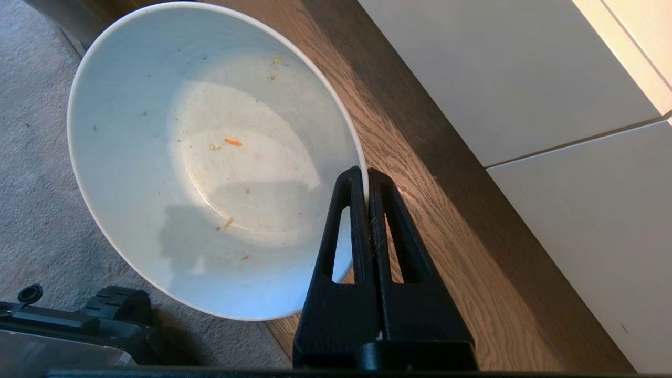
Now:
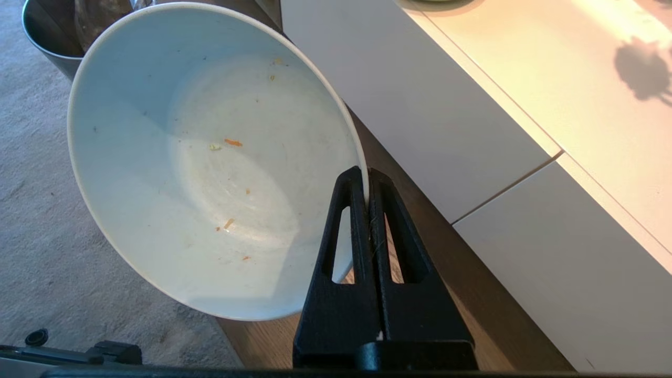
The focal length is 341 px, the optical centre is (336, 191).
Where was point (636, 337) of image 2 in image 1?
out of view
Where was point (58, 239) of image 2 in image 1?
[45, 176]
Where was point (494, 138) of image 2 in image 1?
[573, 77]
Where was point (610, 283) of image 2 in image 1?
out of view
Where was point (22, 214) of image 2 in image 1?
[0, 148]
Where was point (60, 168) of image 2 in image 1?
[31, 94]
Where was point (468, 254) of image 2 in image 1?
[498, 197]
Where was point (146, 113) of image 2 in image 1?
moved
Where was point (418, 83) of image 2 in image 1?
out of view
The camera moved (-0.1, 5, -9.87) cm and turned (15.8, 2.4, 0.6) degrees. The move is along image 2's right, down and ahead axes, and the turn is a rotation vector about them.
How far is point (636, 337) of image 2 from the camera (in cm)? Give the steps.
In image 1: out of view, so can't triangulate
Depth ≈ 41.5 cm
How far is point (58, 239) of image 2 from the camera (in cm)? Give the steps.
In image 1: (45, 176)
Lens distortion: small
Corrected for the turn = (45, 176) rotated by (-15.8, -2.4, -0.6) degrees = (11, 276)
Parallax in x = 11 - 58 = -47 px
Pixels from centre = 11 - 336 = -325 px
Depth = (focal length * move right - pixels from centre * move ahead) / parallax = (341 * (-0.1) - (-325) * (-9.87)) / (-47) = (-34.1 - 3207.75) / (-47) = -3241.85 / (-47) = 69.0 cm
